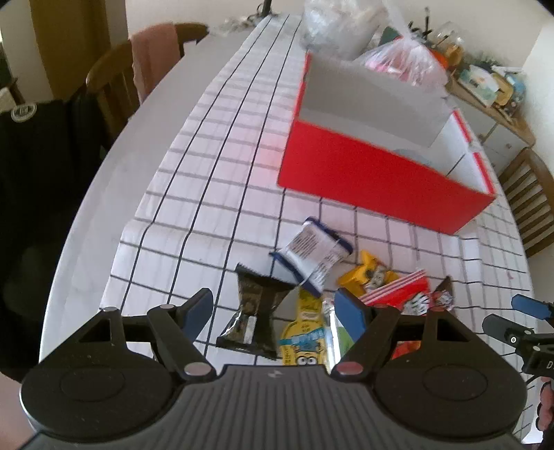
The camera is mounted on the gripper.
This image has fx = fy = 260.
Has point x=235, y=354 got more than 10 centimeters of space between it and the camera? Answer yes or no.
yes
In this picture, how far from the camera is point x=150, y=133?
33.8 centimeters
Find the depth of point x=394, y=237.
30.7 centimeters
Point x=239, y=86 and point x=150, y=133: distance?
19.2 centimeters
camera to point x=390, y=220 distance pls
32.0 centimeters
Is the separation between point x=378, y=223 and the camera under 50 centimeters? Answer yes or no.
yes
